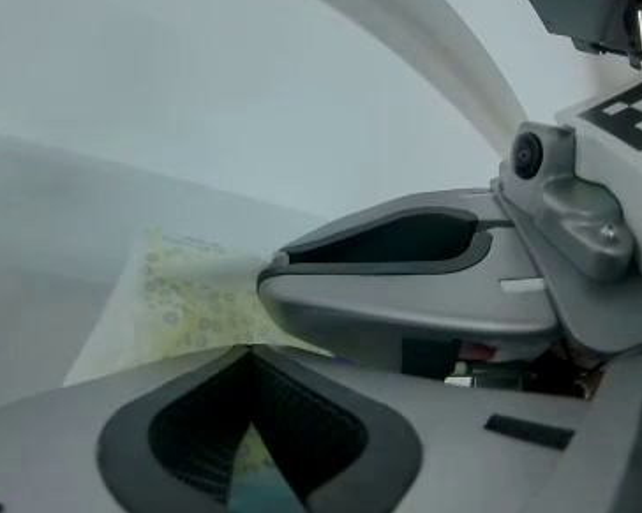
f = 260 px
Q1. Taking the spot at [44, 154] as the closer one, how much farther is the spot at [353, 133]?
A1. 19.1 inches.

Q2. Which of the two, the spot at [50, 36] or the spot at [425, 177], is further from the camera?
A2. The spot at [425, 177].

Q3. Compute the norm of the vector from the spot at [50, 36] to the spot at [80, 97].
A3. 7.0 inches.

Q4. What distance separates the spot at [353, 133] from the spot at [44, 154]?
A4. 36.9 inches.

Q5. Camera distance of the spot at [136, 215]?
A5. 18.1 inches.

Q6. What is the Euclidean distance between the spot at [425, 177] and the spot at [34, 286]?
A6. 55.0 inches.

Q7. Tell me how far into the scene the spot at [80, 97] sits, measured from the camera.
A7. 15.1 inches.

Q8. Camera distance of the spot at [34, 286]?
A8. 11.0 inches.

